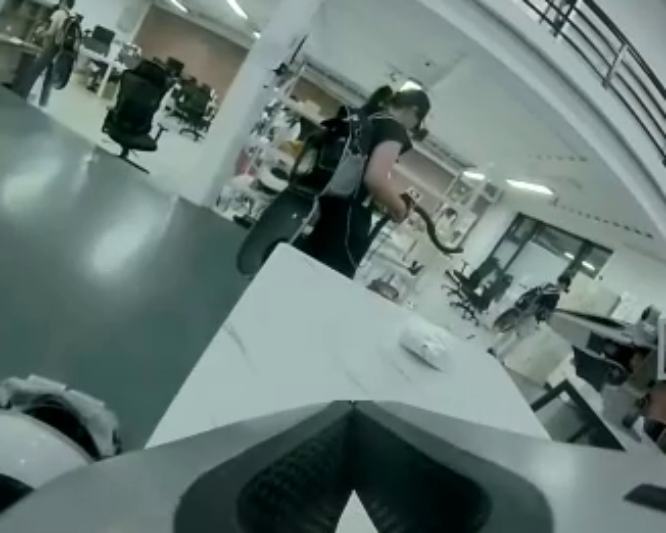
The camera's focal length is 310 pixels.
depth from camera for the surface at (141, 393)
(in m) -> ~0.94 m
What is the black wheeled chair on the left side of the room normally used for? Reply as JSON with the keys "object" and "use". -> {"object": "office chair", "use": "sitting on, usually while working at a desk"}
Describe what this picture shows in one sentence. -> A tilted view of an indoor workspace, with a white table in front, a person wearing a backpack standing behind it, and chairs, desks and shelves in the background.
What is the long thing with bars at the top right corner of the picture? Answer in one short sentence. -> It is a dark metal railing.
Of the surface at (454, 9) and the white marble table located at (289, 321), is the latter farther from the camera? -> no
